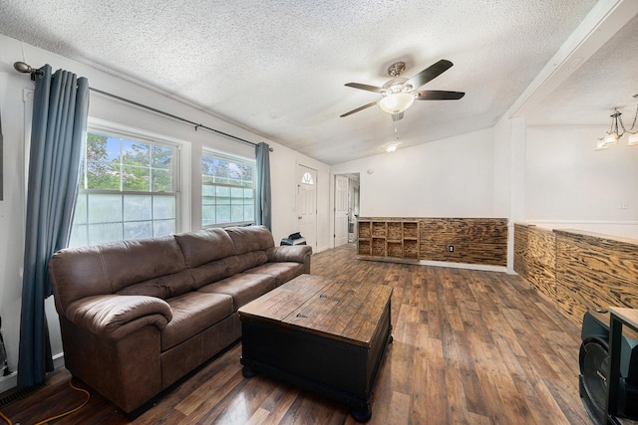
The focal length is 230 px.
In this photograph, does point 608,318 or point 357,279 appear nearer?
point 608,318

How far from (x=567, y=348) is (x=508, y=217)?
2.75 m

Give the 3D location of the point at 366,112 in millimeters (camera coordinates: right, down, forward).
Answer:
(690, -1453, 3287)

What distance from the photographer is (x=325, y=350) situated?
4.47 feet

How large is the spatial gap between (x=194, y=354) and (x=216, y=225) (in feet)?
6.43

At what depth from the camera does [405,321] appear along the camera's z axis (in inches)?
94.0

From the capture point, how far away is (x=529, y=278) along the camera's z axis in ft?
11.2

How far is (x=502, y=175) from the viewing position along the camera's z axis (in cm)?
422

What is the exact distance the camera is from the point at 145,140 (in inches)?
96.1

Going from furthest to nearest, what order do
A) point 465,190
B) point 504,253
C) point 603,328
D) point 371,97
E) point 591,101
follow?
point 465,190 → point 504,253 → point 591,101 → point 371,97 → point 603,328

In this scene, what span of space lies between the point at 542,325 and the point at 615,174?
4445mm

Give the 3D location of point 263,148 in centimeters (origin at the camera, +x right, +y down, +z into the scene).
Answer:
(-90, -104, 368)

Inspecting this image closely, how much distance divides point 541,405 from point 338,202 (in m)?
5.59

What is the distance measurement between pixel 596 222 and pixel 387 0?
19.8 feet

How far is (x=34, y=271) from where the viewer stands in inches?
59.6

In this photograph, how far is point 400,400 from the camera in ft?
4.57

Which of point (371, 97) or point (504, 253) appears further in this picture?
point (504, 253)

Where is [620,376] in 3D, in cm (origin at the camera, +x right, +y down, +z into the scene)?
(143, 78, 107)

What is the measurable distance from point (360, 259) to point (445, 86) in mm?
3672

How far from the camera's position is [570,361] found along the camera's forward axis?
1.73 meters

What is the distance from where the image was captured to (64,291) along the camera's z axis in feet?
4.79

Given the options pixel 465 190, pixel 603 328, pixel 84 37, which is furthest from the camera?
pixel 465 190

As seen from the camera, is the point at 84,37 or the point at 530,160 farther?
the point at 530,160
